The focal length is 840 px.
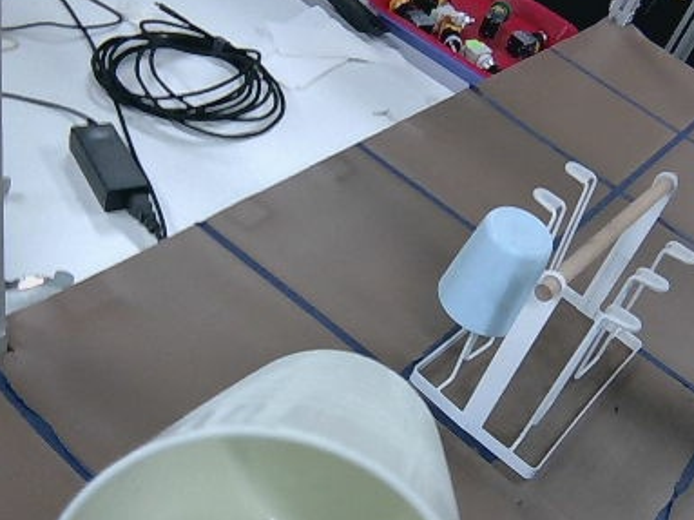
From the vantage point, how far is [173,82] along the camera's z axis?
1.068 metres

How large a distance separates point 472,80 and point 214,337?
70.8 cm

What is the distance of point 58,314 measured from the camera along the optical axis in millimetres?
670

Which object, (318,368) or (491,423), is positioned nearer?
(318,368)

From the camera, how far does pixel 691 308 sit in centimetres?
90.2

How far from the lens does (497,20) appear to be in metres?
1.393

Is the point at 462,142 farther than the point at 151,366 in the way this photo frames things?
Yes

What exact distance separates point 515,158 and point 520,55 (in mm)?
417

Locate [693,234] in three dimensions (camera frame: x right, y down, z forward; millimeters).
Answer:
(426, -32, 1011)

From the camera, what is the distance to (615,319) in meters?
0.594

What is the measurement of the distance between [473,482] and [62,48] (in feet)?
2.434

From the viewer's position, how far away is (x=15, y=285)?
2.512 ft

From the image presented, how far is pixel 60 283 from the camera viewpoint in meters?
0.780

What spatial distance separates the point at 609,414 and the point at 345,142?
0.505 meters

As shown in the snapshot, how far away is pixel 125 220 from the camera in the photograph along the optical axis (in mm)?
876

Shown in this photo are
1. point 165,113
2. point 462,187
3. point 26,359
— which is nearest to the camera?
point 26,359

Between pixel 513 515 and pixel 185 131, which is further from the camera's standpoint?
pixel 185 131

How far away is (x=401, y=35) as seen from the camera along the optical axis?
1.292 metres

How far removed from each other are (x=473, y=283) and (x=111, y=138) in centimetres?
46.2

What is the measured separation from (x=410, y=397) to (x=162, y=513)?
0.066 m

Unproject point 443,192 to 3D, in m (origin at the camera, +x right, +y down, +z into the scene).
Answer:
(0.107, -0.074, 0.931)

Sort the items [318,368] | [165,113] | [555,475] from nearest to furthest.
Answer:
[318,368] < [555,475] < [165,113]

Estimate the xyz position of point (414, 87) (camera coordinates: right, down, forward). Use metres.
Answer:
(0.098, -0.250, 1.231)
